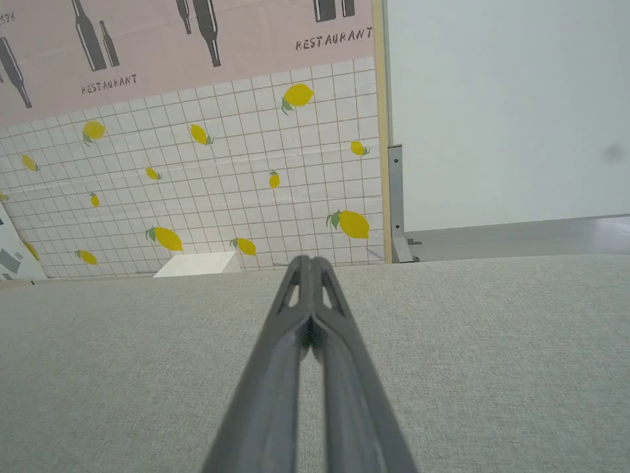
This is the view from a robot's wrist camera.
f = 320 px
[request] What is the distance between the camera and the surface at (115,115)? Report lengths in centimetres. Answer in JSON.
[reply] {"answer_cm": 85.5}
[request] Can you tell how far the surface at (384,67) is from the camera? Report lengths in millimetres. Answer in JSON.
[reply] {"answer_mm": 745}
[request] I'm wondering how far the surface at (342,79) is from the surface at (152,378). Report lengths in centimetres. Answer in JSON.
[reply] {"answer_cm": 72.3}
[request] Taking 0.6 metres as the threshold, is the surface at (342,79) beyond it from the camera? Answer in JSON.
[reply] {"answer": true}
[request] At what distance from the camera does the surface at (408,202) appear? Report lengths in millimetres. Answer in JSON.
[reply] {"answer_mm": 1076}
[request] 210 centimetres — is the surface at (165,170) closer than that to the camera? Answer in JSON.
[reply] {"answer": true}
